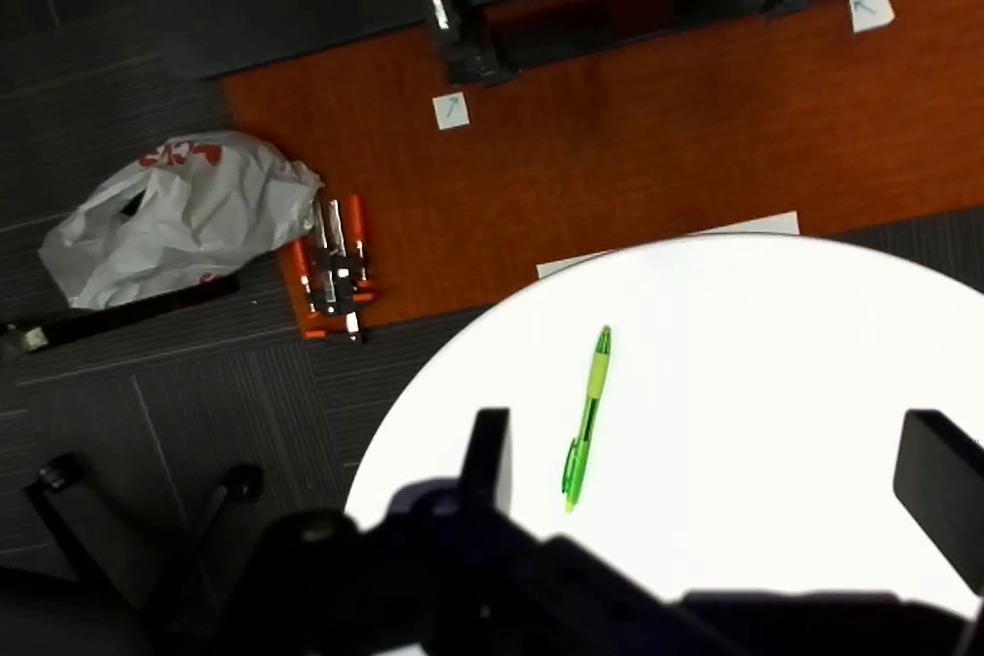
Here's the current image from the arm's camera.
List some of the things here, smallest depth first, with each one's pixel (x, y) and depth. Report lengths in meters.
green pen: [577, 456], 0.508 m
white plastic bag: [193, 210], 1.011 m
white paper sheet: [787, 224], 1.187 m

